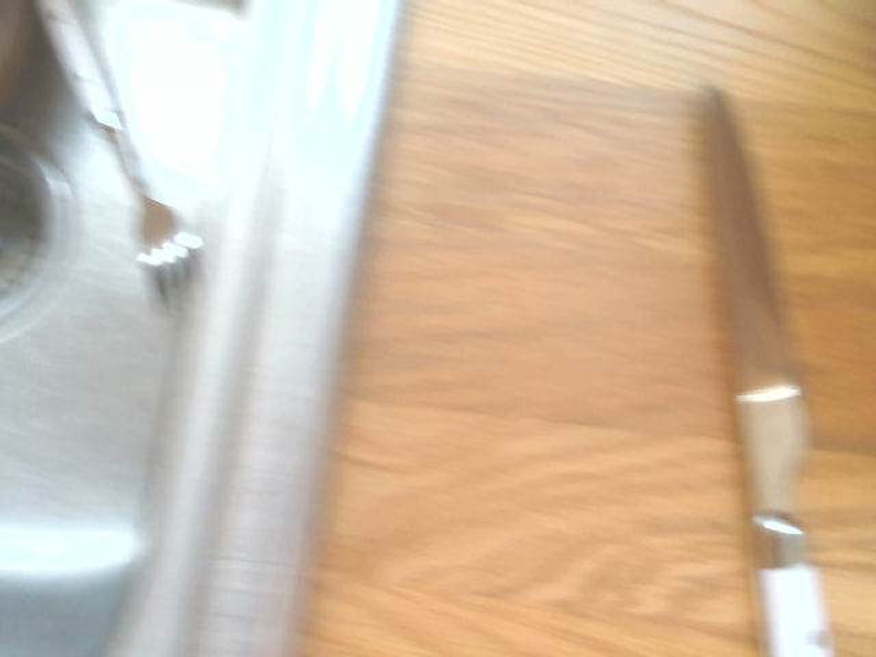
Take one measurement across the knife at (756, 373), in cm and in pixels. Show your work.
Real size ≈ 1.6 cm
Edges: (735, 376), (795, 370)
Size in pixels = sqrt((795 - 735)^2 + (376 - 370)^2) = 60 px
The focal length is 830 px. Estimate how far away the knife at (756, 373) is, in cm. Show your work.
Distance = focal length * real size / size in pixels = 830 * 1.6 / 60 = 22.1 cm
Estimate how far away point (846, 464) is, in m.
0.226
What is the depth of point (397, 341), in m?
0.227
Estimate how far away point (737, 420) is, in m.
0.227
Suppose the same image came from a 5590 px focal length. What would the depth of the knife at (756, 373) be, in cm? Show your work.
Distance = focal length * real size / size in pixels = 5590 * 1.6 / 60 = 149.1 cm
